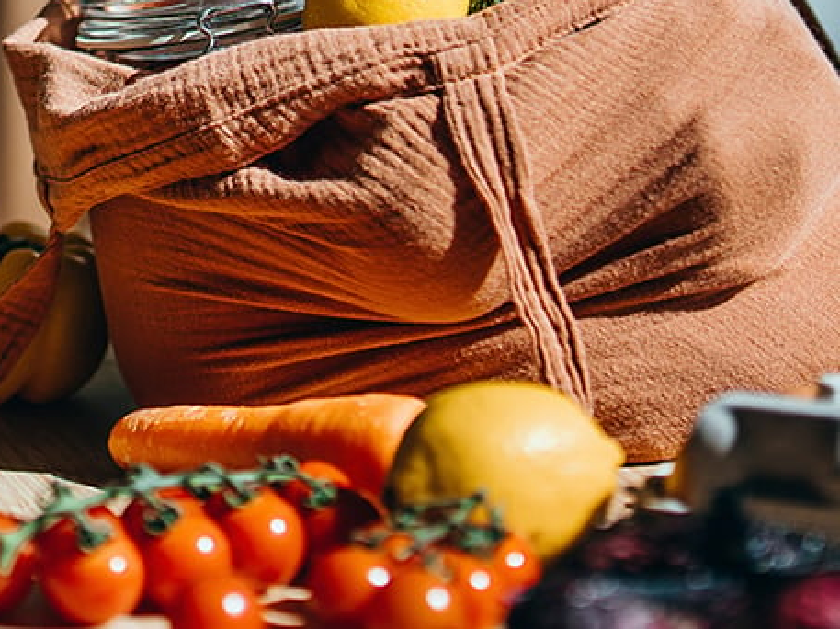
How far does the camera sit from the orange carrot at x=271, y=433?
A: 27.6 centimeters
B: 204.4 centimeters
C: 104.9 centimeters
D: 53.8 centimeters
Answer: C
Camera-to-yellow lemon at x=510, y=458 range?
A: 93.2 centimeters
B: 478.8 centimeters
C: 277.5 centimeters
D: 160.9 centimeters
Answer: A
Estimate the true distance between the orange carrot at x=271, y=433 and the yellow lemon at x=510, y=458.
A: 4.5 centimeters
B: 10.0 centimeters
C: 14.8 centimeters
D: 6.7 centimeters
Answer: C
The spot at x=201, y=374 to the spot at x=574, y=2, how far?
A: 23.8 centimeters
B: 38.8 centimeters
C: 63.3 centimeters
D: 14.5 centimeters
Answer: A
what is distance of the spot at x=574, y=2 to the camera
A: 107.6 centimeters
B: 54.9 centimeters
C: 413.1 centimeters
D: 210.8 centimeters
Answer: A
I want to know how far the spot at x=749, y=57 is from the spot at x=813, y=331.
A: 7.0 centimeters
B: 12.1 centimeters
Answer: B
